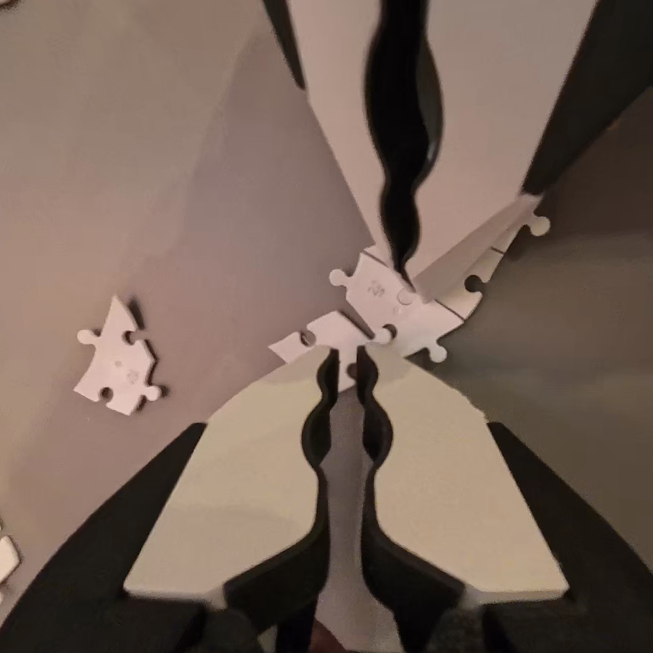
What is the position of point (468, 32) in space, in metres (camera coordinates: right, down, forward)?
(0.022, -0.044, 0.074)

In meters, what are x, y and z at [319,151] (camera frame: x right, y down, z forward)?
(-0.002, -0.056, 0.156)

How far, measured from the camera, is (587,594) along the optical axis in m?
0.056

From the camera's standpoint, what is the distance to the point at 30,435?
0.177 m

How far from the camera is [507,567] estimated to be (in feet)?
0.197

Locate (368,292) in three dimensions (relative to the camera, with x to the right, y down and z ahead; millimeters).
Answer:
(15, -10, 154)

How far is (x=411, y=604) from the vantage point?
0.064 metres

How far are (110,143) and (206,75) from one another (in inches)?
1.60

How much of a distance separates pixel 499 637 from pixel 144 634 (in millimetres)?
47

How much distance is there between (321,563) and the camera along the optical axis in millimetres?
69

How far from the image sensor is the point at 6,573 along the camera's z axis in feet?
0.585

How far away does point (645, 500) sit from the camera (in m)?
0.142

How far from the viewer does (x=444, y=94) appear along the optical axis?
0.272 ft

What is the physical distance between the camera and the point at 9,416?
17.8cm
